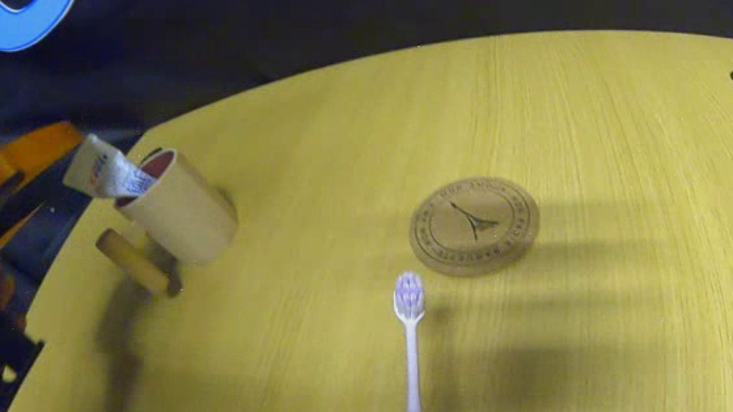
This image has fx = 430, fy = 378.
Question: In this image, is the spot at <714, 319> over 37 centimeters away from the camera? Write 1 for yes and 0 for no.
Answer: 0

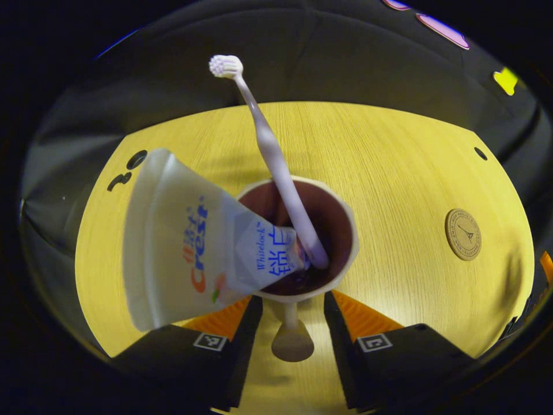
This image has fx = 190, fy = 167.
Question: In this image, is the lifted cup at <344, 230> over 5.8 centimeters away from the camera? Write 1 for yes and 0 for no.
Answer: 1

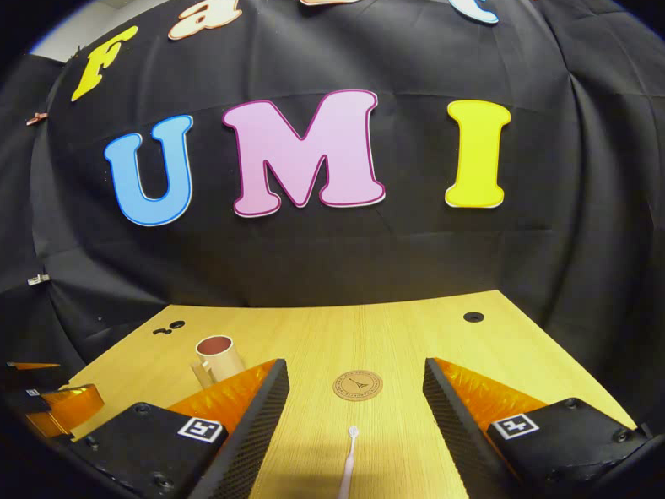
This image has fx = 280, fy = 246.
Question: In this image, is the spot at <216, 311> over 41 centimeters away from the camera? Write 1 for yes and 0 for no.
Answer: 1

